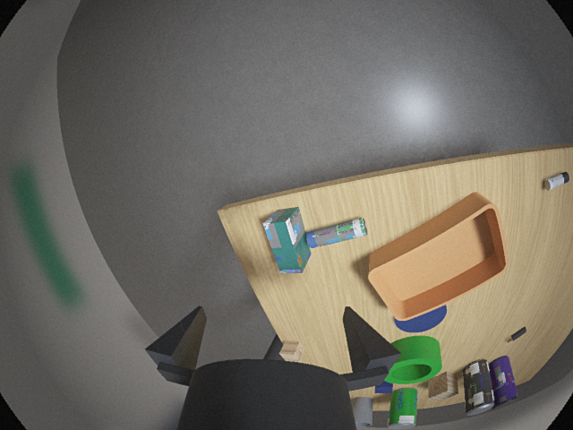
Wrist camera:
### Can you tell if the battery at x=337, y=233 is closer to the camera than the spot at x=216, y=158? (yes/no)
yes

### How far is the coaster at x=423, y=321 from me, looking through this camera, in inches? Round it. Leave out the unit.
10

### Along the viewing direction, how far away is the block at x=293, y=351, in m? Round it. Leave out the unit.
0.36

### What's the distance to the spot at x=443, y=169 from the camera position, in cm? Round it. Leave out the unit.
17

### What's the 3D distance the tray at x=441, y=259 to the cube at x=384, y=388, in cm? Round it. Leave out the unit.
33

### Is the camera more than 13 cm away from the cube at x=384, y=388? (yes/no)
yes

